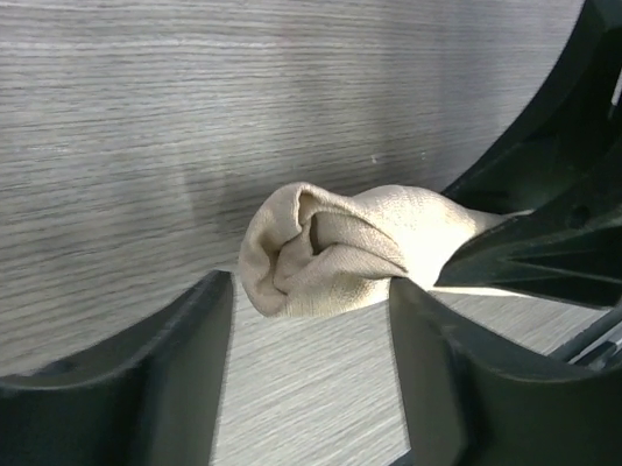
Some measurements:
<question>Give a pixel on a napkin, and its distance along the optical axis in cm.</question>
<answer>x=325, y=249, 15.1 cm</answer>
<question>How far does the surface at x=334, y=439 lie from the point of view of this shot? In cm, please. Tell me briefly.</question>
<answer>It's roughly 23.0 cm from the lens.</answer>
